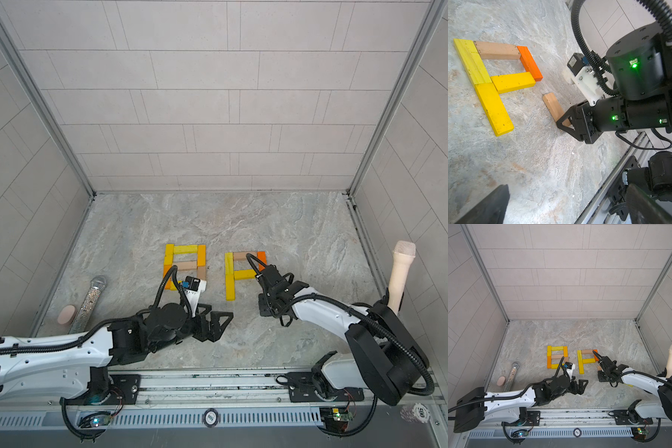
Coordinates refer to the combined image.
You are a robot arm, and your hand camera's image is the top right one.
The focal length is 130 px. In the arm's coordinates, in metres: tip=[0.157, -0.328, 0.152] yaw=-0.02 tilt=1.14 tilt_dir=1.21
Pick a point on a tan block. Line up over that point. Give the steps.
Tan block: at (553, 105)
Going straight down, the gripper lands at: (512, 195)
Error right in the image ≈ 0.051 m
Error up in the image ≈ 0.174 m
Image right, in the arm's axes = (cos(yaw), sin(yaw)) = (cos(-0.02), sin(-0.02)) = (1.000, -0.020)
Image up, in the arm's axes = (-sin(yaw), cos(yaw)) = (0.020, 1.000)
Move = error right × image right + error up × image up = 0.051 × (1.000, -0.020) + 0.174 × (0.020, 1.000) = (0.054, 0.173) m
Target = tip + move = (0.157, -0.328) + (0.054, 0.173) = (0.211, -0.155) m
Distance to move = √(0.054² + 0.173²) = 0.181 m
Lined up before moving (within 0.02 m)? 0.181 ≥ 0.02, so no
